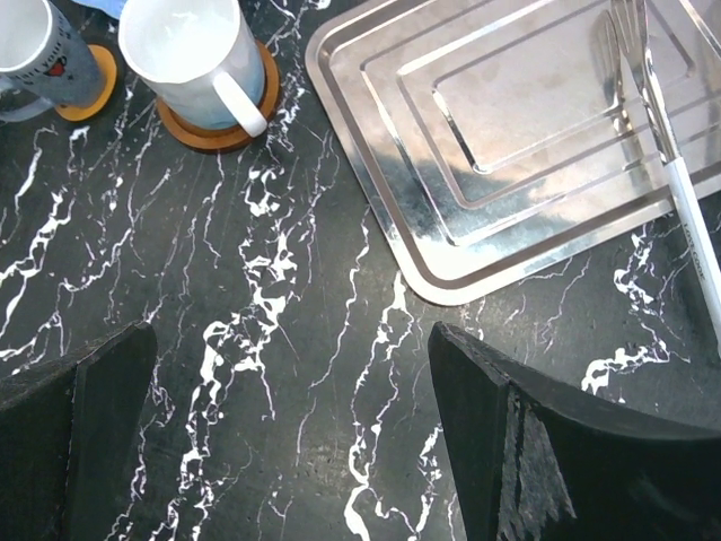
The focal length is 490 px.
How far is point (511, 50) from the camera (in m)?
0.389
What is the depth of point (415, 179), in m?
0.388
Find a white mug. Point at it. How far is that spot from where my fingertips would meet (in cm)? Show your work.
Where the fingertips would meet: pixel (288, 333), depth ≈ 14.9 cm
White mug: pixel (185, 38), depth ≈ 34.2 cm
Forward = object depth - fingertip depth = 34.2 - 14.9 = 19.3 cm
Right of the fingertips ≈ -8.3 cm
Down from the fingertips ≈ -18.3 cm
Straight-line distance = √(forward² + right² + down²) = √(19.3² + (-8.3)² + (-18.3)²) = 27.9 cm
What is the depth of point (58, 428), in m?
0.094
